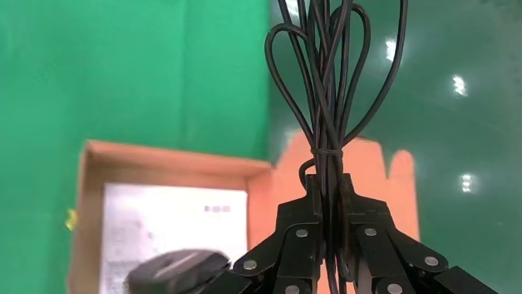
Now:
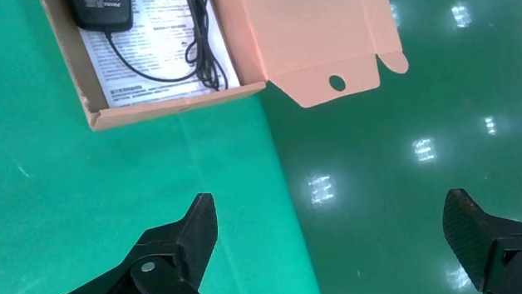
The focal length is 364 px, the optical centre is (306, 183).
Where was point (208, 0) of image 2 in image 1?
hidden
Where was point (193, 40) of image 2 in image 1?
out of view
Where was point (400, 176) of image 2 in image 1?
out of view
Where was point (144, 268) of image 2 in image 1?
on the gripper
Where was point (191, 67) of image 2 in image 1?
out of view
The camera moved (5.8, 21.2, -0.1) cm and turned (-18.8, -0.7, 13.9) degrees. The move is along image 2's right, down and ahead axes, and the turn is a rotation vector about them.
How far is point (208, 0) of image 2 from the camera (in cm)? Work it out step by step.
Match in image 1: hidden, so can't triangulate
Depth by eye ~ 43.8 cm
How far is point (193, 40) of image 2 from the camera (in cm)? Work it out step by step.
Match in image 1: out of view, so can't triangulate
Depth by eye ~ 42.2 cm
